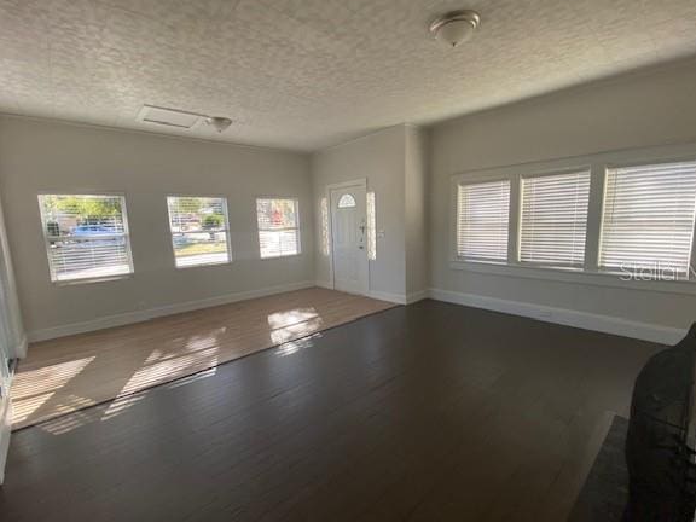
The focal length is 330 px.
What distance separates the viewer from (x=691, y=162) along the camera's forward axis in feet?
10.9

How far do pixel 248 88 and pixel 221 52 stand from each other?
764 mm

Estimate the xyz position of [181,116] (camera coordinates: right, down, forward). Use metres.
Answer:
(-2.09, -1.81, 4.24)

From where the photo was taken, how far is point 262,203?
6.29 meters

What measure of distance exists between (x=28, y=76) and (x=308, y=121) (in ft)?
9.27

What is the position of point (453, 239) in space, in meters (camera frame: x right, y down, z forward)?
(1.68, -0.33, 5.31)

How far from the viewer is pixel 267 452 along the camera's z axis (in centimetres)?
208

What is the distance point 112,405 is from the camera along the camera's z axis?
8.73 ft

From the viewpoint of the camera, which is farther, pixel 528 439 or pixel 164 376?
pixel 164 376

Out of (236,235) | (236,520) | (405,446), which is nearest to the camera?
(236,520)

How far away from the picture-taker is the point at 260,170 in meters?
6.17

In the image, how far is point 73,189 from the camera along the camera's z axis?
172 inches

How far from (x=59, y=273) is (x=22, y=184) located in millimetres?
1151

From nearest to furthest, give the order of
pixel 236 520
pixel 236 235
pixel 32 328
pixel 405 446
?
pixel 236 520 < pixel 405 446 < pixel 32 328 < pixel 236 235

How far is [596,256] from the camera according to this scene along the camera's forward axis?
394 centimetres

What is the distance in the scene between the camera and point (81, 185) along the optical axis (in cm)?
443

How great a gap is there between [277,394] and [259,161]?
4.60m

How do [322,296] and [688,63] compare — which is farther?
[322,296]

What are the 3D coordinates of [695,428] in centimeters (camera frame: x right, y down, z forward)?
(233, 113, 221)

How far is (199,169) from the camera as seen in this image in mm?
5449

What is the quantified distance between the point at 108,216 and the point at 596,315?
6.49m

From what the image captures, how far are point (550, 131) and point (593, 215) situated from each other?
115cm

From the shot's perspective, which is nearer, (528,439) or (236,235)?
(528,439)
